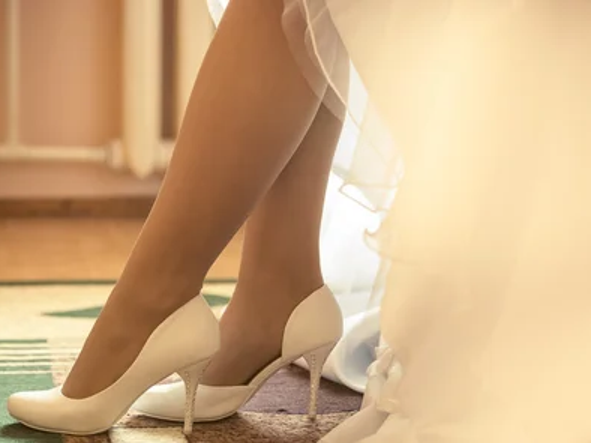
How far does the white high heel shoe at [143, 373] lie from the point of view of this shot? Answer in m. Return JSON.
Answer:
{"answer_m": 2.0}
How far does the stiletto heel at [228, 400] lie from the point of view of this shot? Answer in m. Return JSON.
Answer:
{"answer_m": 2.1}
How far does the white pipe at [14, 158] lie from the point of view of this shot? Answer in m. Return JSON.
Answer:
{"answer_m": 3.8}
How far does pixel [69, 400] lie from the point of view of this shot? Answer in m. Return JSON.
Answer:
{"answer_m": 2.0}
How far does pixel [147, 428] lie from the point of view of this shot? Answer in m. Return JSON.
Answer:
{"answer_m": 2.0}
